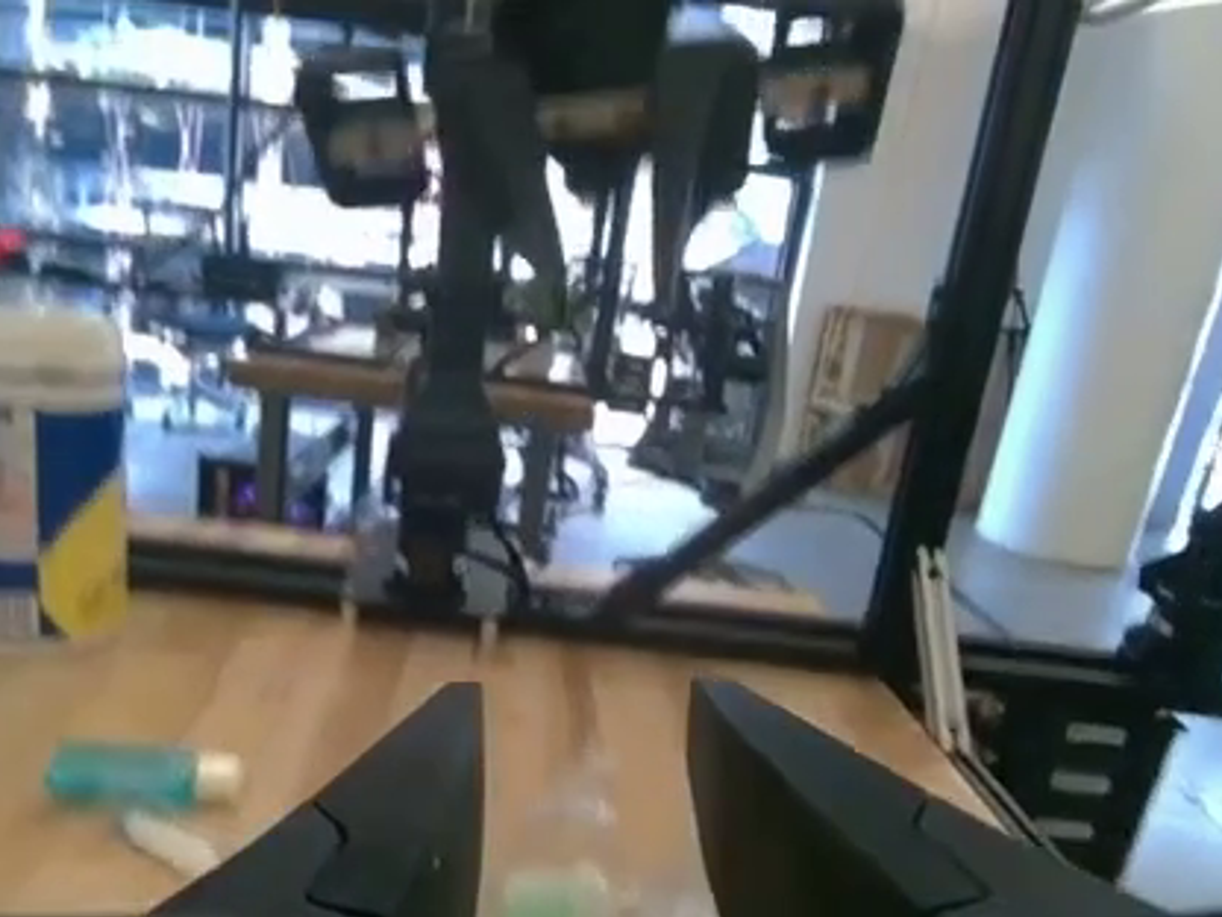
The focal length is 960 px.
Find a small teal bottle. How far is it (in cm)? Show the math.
Location: (101, 774)
Opposite edges: (48, 773), (239, 780)
Apparent span = sqrt((239 - 48)^2 + (780 - 773)^2) = 191 px
Actual span: about 9.0 cm
Depth = focal length * actual span / apparent span = 960 * 9.0 / 191 = 45.2 cm
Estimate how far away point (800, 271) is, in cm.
445.3
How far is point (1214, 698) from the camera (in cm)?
74.0
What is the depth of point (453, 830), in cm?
7.8
